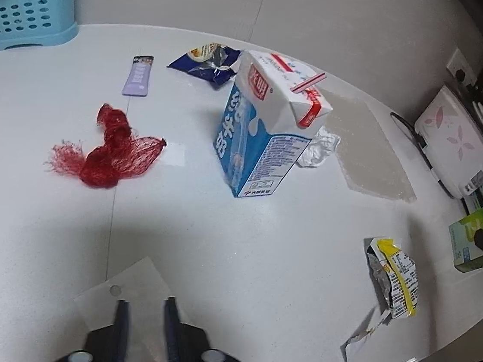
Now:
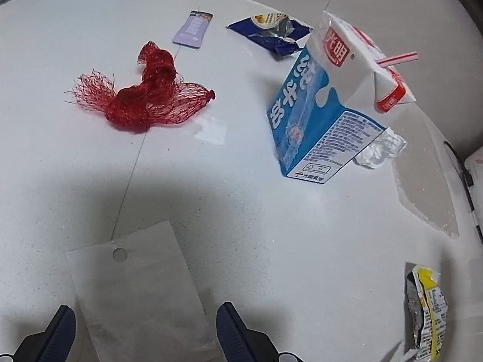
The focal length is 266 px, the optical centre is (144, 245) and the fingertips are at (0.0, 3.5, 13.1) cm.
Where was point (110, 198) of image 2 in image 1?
[98, 247]
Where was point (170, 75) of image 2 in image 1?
[126, 132]
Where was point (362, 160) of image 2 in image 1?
[304, 162]
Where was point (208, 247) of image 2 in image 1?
[182, 271]
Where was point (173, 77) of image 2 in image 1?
[129, 134]
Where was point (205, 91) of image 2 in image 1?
[157, 141]
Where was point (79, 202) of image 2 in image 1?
[74, 254]
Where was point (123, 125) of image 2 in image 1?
[96, 184]
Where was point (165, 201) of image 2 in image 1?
[141, 241]
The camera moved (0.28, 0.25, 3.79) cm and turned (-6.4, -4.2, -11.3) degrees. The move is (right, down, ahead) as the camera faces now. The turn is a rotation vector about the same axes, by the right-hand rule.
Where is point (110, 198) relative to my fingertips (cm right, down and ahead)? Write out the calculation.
Same point in image 1: (98, 247)
Lens distortion: too large to triangulate
Depth by eye: about 15.4 cm
Right of the camera = (x - centre x) * depth / focal length = (110 - 144) * 15.4 / 266 = -2.0 cm
Down from the camera = (y - centre y) * depth / focal length = (198 - 245) * 15.4 / 266 = -2.7 cm
From the fingertips = (right, down, depth) - fingertips = (-2.0, -2.7, 15.4) - (0.0, 3.5, 13.1) = (-2.0, -6.2, 2.3) cm
Between the fingers? no
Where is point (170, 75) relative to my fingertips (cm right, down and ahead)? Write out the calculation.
Same point in image 1: (126, 132)
Lens distortion: too large to triangulate
Depth by eye: about 15.9 cm
Right of the camera: about 1.9 cm
Down from the camera: about -12.1 cm
From the fingertips = (right, down, depth) - fingertips = (1.9, -12.1, 15.9) - (0.0, 3.5, 13.1) = (1.9, -15.6, 2.8) cm
Between the fingers? no
